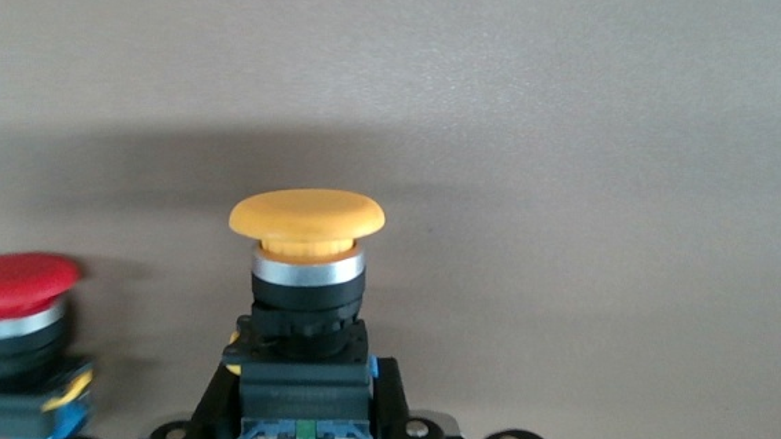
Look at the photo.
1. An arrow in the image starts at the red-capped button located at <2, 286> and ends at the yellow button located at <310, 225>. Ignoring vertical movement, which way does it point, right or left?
right
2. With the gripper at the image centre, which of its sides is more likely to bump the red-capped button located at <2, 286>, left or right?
left
